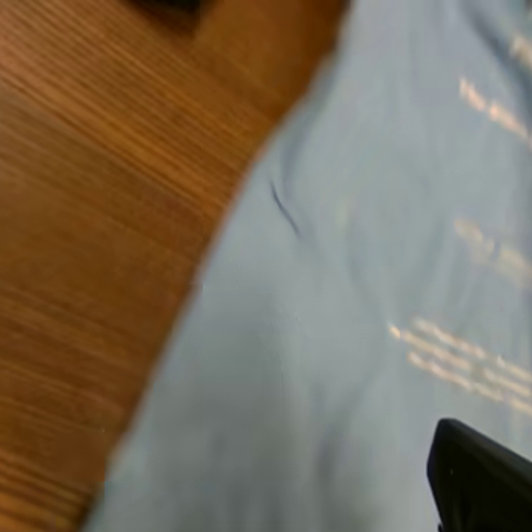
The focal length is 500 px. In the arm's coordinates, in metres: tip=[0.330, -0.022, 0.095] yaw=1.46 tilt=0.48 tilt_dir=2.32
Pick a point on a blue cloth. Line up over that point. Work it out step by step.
Blue cloth: pixel (446, 275)
Where the gripper would land: (113, 324)
Gap right in the picture ≈ 0.168 m
Gap up in the picture ≈ 0.014 m
Picture right, in the arm's axes = (cos(yaw), sin(yaw)) = (cos(1.46), sin(1.46)) = (0.111, 0.994)
Picture up, in the arm's axes = (-sin(yaw), cos(yaw)) = (-0.994, 0.111)
Move = gap right * picture right + gap up * picture up = 0.168 * (0.111, 0.994) + 0.014 * (-0.994, 0.111) = (0.005, 0.169) m
Goal = tip + move = (0.330, -0.022) + (0.005, 0.169) = (0.335, 0.147) m
Length of the move = sqrt(0.005^2 + 0.169^2) = 0.169 m
Lined up before the move (within 0.02 m)? 0.169 >= 0.02, so no
